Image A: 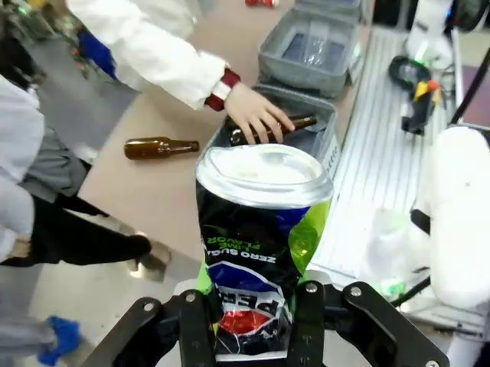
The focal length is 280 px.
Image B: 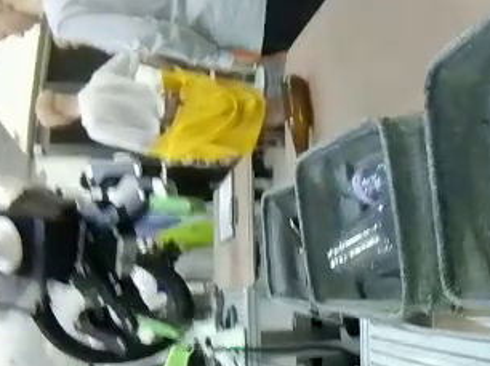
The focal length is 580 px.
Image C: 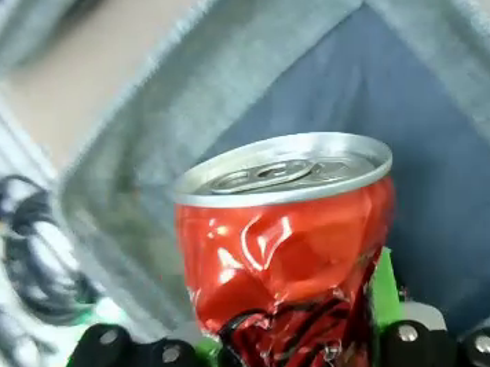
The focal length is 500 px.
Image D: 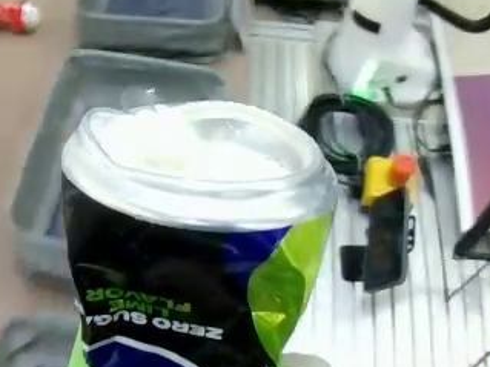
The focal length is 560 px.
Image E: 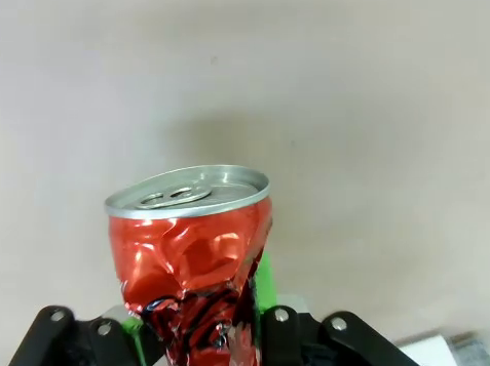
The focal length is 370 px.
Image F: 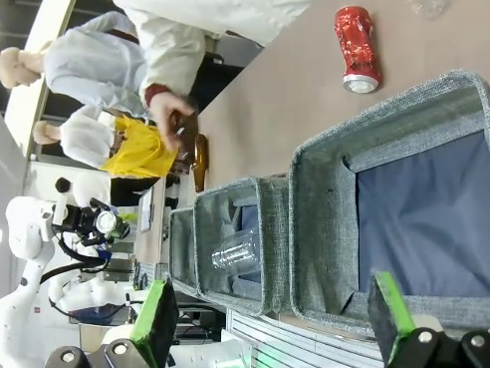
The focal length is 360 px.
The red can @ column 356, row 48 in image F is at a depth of 0.451 m.
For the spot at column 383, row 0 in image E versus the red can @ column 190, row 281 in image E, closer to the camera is the red can @ column 190, row 281 in image E.
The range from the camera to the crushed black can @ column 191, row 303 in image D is 0.096 m.
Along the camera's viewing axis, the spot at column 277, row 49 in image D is 1.054 m out.
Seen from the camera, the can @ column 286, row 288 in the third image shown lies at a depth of 0.117 m.
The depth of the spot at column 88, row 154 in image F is 2.458 m.
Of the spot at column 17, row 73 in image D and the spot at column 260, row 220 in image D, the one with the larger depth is the spot at column 17, row 73 in image D.
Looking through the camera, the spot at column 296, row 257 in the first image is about 0.102 m away.
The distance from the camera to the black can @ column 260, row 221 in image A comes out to 0.093 m.
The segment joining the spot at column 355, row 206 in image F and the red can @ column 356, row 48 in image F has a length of 0.215 m.
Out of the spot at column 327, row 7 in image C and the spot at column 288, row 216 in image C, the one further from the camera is the spot at column 327, row 7 in image C.
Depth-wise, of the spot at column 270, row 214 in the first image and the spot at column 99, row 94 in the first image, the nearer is the spot at column 270, row 214 in the first image.
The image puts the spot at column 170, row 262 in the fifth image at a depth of 0.114 m.
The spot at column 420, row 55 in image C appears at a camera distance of 0.254 m.
